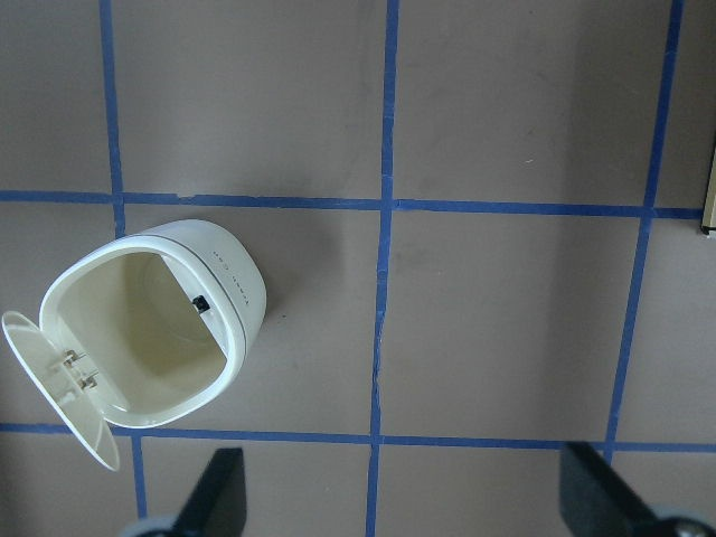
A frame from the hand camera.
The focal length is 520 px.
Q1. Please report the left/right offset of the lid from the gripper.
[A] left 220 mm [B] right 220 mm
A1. [A]

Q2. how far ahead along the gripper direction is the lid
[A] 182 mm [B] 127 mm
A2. [A]

